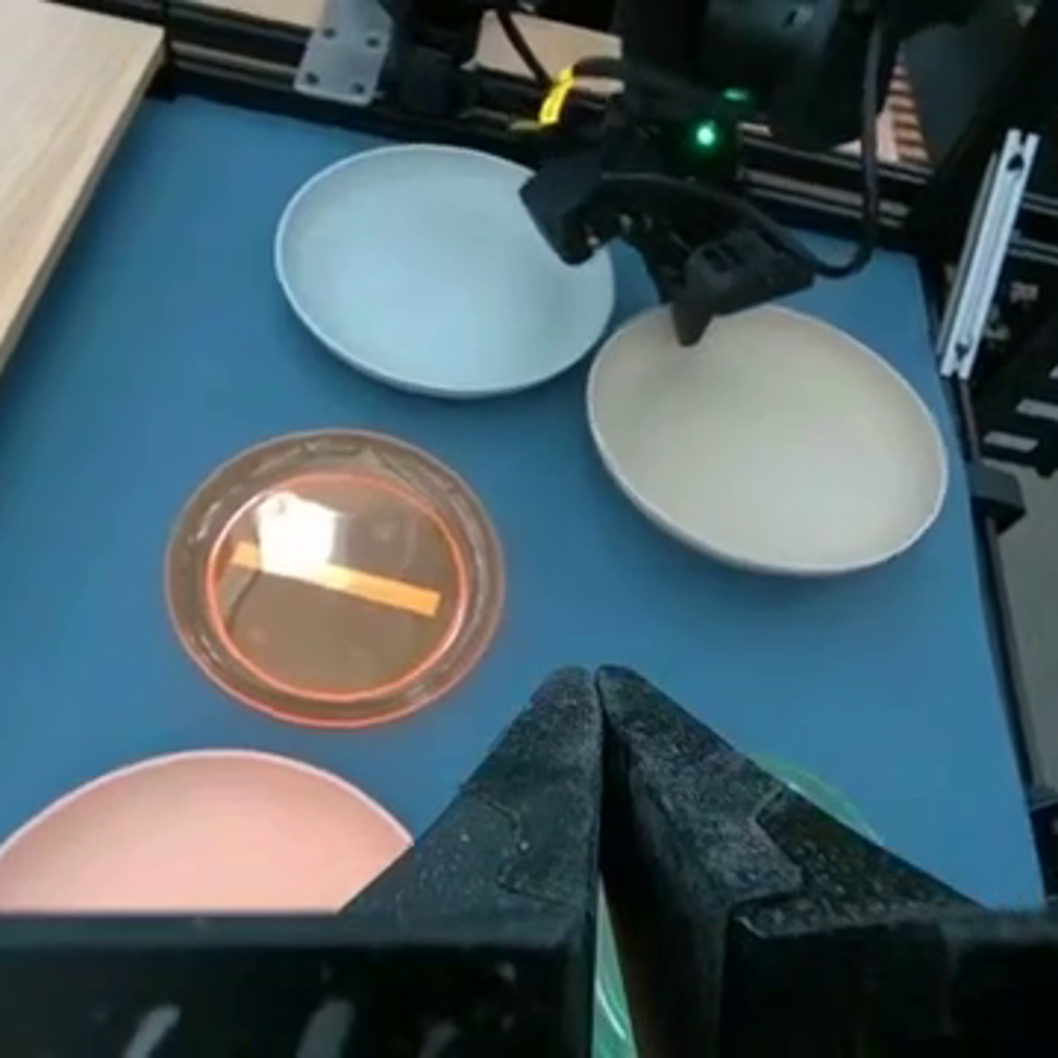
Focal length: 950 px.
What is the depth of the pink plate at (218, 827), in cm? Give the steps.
Physical span ≈ 14.6 cm
Opposite edges: (19, 831), (404, 831)
Span in pixels = 404 − 19 = 385 px
Depth = focal length × physical span ÷ span in pixels = 950 × 14.6 ÷ 385 = 36.0 cm
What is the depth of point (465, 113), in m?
0.63
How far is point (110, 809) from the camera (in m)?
0.38
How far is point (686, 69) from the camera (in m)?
0.43
